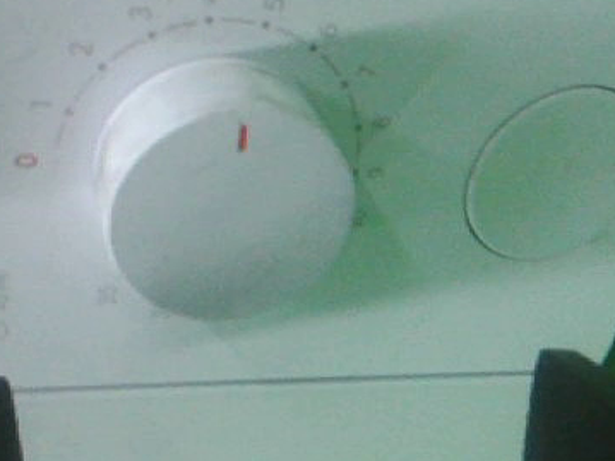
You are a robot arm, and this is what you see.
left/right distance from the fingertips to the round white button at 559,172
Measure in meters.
0.054 meters to the right
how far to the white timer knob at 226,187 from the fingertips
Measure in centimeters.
approx. 3.4 centimeters
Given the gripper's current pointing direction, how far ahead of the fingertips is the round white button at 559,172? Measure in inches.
approx. 1.5 inches
